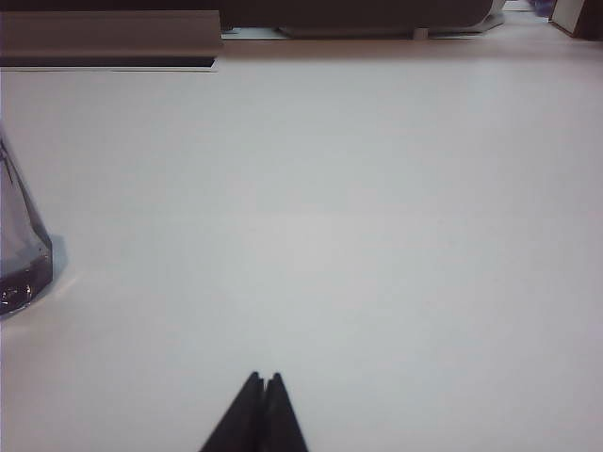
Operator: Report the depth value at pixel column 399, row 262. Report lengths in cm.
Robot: 29.9 centimetres, roughly.
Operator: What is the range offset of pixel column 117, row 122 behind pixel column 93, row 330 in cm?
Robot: Something like 22.7 centimetres.
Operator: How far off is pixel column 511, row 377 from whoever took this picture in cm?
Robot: Approximately 22.9 centimetres.
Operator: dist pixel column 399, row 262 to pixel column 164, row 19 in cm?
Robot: Close to 58.3 centimetres.
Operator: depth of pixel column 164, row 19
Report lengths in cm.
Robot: Approximately 67.0 centimetres.
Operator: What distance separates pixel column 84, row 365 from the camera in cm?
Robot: 23.5 centimetres from the camera.
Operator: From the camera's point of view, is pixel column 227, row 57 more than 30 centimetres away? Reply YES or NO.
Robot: YES
